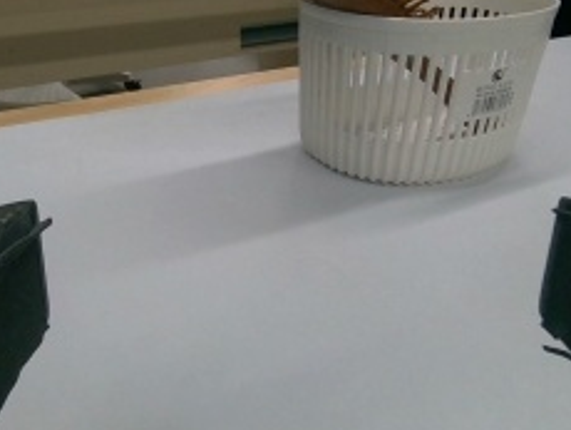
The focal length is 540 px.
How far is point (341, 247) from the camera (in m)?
0.277
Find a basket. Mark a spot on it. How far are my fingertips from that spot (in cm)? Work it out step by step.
Where the fingertips would meet: pixel (280, 224), depth ≈ 11.4 cm
Basket: pixel (413, 83), depth ≈ 29.2 cm
Forward = object depth − fingertip depth = 29.2 − 11.4 = 17.8 cm
Right of the fingertips ≈ 8.7 cm
Down from the fingertips ≈ -6.5 cm
Straight-line distance = √(forward² + right² + down²) = √(17.8² + 8.7² + (-6.5)²) = 20.9 cm
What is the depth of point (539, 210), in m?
0.305
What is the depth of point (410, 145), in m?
0.312
